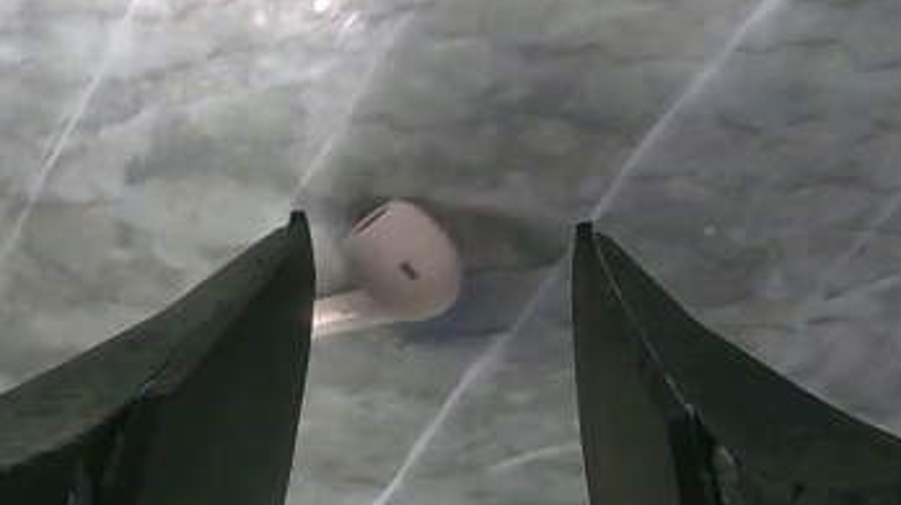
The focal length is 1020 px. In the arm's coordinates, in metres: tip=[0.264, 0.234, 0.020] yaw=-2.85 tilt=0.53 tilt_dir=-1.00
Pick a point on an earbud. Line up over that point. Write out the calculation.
Earbud: pixel (400, 252)
Going straight down, the gripper lands at: (439, 251)
Error right in the picture ≈ -0.006 m
Error up in the picture ≈ -0.001 m
Picture right, in the arm's axes = (cos(yaw), sin(yaw)) = (cos(-2.85), sin(-2.85)) = (-0.958, -0.287)
Picture up, in the arm's axes = (-sin(yaw), cos(yaw)) = (0.287, -0.958)
Move = error right · picture right + error up · picture up = -0.006 · (-0.958, -0.287) + (-0.001) · (0.287, -0.958) = (0.005, 0.003) m
Goal = tip + move = (0.264, 0.234) + (0.005, 0.003) = (0.269, 0.237) m
Length of the move = √(0.005² + 0.003²) = 0.006 m
Already lined up (within 0.02 m)? 0.006 < 0.02, so yes
